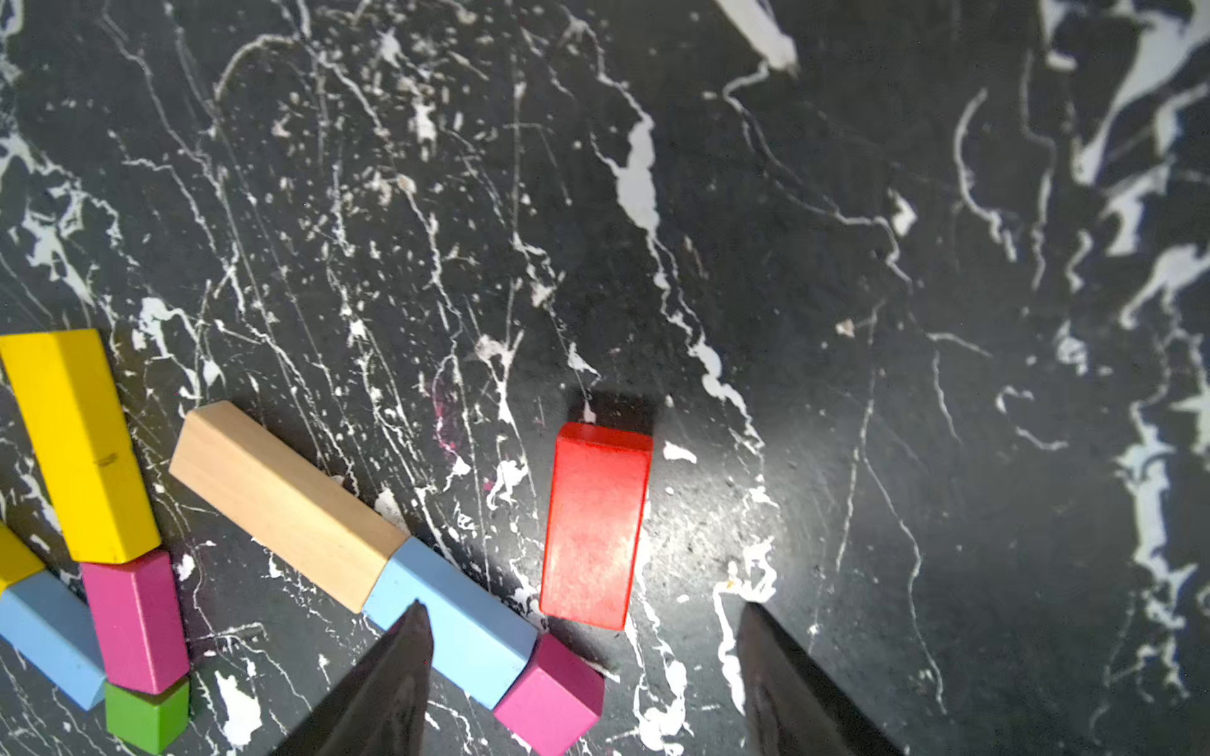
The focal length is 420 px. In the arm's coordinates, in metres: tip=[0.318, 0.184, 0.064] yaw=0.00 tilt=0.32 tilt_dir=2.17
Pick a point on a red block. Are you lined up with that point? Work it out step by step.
Red block: pixel (602, 458)
Spot straight below the gripper: (611, 537)
Offset right in the image ≈ -0.003 m
Offset up in the image ≈ 0.023 m
Image right, in the arm's axes = (cos(yaw), sin(yaw)) = (cos(0.00), sin(0.00)) = (1.000, 0.000)
Image up, in the arm's axes = (-sin(yaw), cos(yaw)) = (0.000, 1.000)
Move = offset right × image right + offset up × image up = -0.003 × (1.000, 0.000) + 0.023 × (0.000, 1.000) = (-0.003, 0.023) m
Target = tip + move = (0.318, 0.184) + (-0.003, 0.023) = (0.315, 0.207) m
Length of the move = √((-0.003)² + 0.023²) = 0.023 m
Lined up (within 0.02 m)? 0.023 ≥ 0.02, so no
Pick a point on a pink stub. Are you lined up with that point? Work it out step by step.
Pink stub: pixel (132, 591)
Spot straight below the gripper: (611, 537)
Offset right in the image ≈ -0.204 m
Offset up in the image ≈ -0.049 m
Image right, in the arm's axes = (cos(yaw), sin(yaw)) = (cos(0.00), sin(0.00)) = (1.000, 0.000)
Image up, in the arm's axes = (-sin(yaw), cos(yaw)) = (0.000, 1.000)
Move = offset right × image right + offset up × image up = -0.204 × (1.000, 0.000) + (-0.049) × (0.000, 1.000) = (-0.204, -0.049) m
Target = tip + move = (0.318, 0.184) + (-0.204, -0.049) = (0.114, 0.135) m
Length of the move = √((-0.204)² + (-0.049)²) = 0.210 m
Lined up (within 0.02 m)? 0.210 ≥ 0.02, so no
